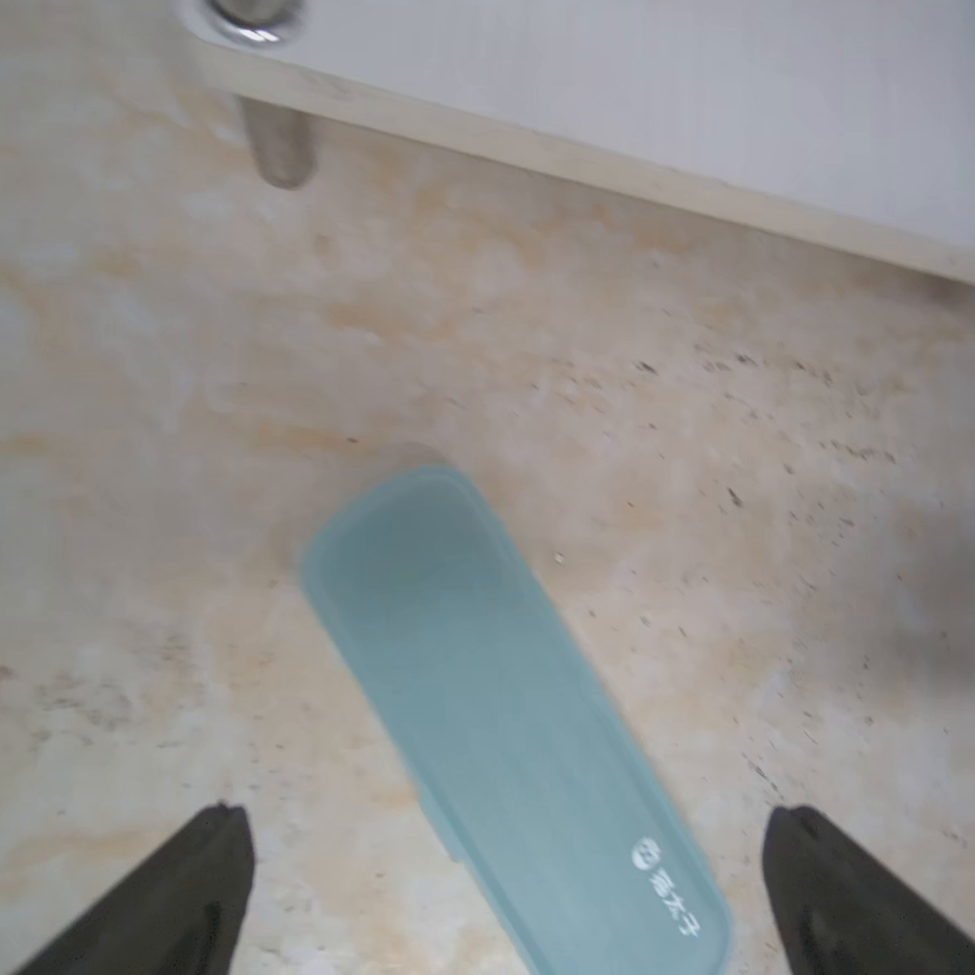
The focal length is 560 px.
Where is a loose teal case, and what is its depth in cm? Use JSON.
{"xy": [502, 712], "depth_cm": 21.9}
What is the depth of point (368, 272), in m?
0.23
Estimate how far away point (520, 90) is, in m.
0.19
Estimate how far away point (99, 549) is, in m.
0.20
